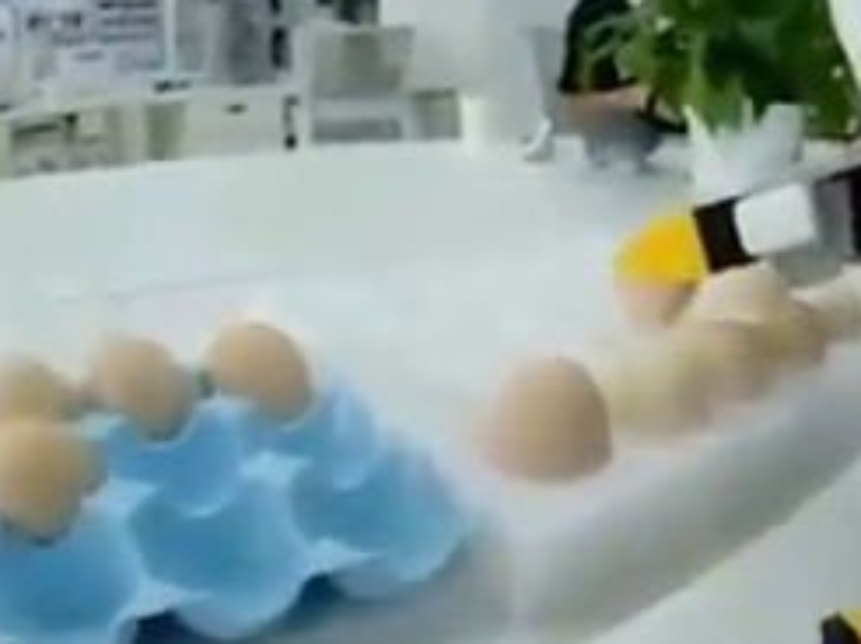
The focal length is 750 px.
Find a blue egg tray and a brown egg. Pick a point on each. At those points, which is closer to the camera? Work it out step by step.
Blue egg tray: pixel (208, 526), depth ≈ 20.8 cm
Brown egg: pixel (544, 432), depth ≈ 23.1 cm
Depths: 20.8 < 23.1
Closer: blue egg tray
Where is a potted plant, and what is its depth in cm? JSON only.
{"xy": [736, 54], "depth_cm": 71.7}
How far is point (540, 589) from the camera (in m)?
0.21
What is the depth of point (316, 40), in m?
3.09
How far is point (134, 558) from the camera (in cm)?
18.6
